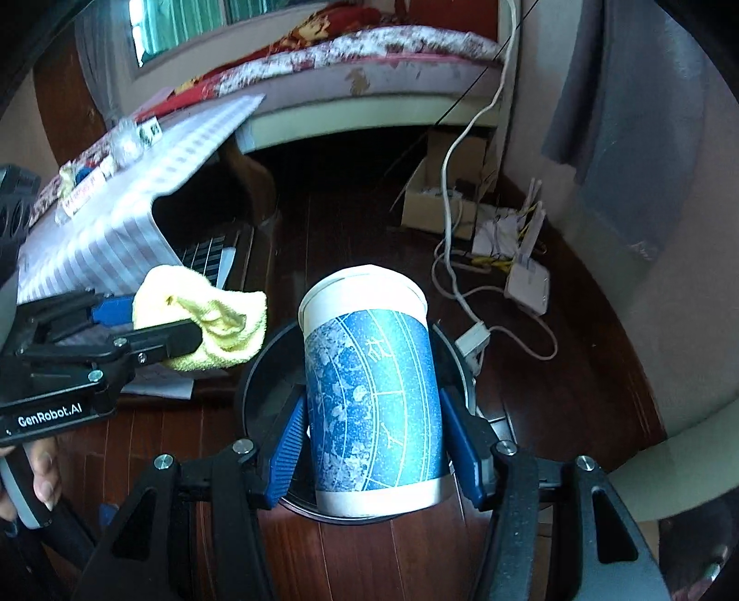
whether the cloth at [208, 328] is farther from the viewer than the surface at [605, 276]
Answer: No
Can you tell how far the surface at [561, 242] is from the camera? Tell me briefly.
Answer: Estimated at 62.2 centimeters.
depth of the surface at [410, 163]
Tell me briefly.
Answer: Roughly 95.8 centimeters.
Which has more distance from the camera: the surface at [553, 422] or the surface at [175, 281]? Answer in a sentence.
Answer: That would be the surface at [553, 422].
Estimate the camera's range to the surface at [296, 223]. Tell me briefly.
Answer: Maybe 83.1 centimeters.
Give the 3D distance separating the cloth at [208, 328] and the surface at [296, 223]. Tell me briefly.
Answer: ~77.3 centimeters
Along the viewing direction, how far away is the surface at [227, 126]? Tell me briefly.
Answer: Maybe 33.9 centimeters.
